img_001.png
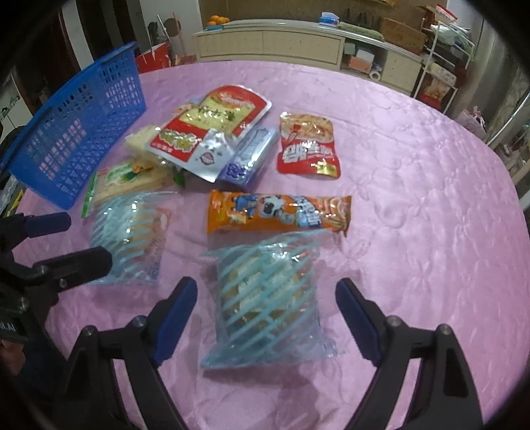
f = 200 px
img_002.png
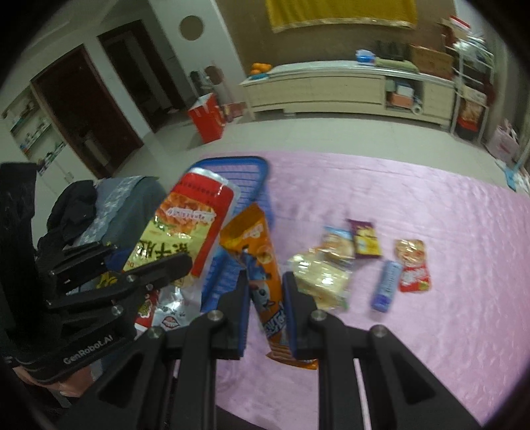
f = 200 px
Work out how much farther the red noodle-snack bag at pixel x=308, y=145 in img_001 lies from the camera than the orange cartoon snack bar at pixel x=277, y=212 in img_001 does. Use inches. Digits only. 2.0
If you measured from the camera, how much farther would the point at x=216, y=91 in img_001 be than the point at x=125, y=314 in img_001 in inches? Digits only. 2.9
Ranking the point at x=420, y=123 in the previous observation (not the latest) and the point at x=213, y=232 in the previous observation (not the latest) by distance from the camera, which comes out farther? point at x=420, y=123 in the previous observation (not the latest)
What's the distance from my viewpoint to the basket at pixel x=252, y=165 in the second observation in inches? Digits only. 12.9
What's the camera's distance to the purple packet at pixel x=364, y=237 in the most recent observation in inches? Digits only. 11.8
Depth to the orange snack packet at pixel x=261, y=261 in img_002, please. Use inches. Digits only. 3.8
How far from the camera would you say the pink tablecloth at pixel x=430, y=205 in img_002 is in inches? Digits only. 12.2
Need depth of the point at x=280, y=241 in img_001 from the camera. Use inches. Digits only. 4.5
